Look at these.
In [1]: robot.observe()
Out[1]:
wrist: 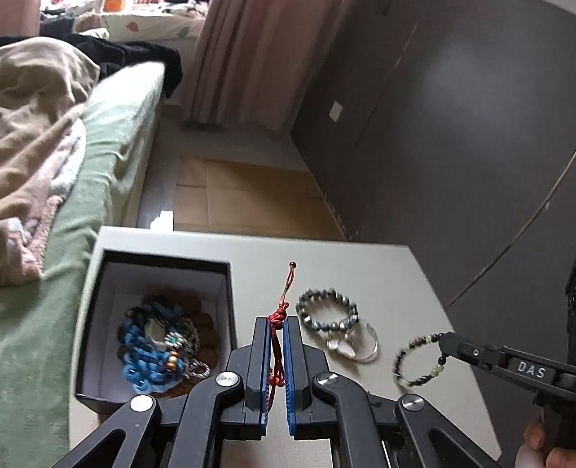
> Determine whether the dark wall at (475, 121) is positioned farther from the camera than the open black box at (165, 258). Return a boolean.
true
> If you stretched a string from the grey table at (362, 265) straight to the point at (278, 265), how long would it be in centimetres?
around 11.9 cm
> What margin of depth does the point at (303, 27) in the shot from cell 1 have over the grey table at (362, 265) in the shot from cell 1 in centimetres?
around 80.1 cm
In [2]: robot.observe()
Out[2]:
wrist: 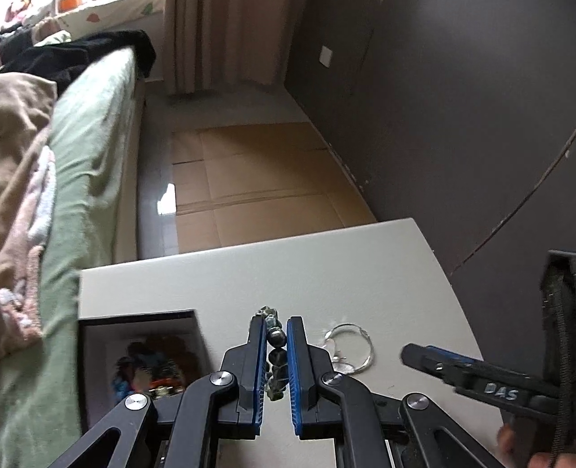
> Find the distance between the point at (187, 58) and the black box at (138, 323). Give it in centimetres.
around 136.2 cm
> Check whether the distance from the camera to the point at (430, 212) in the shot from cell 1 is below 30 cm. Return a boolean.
false
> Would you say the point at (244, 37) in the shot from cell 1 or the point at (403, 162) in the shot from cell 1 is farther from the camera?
the point at (244, 37) in the shot from cell 1
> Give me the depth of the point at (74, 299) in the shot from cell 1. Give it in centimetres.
around 20.3 cm
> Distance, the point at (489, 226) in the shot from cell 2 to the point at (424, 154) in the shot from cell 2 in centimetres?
around 28.6 cm
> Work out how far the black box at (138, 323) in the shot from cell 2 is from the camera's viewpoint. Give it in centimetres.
around 18.9 cm
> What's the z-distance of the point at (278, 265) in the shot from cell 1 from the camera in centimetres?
around 30.7 cm
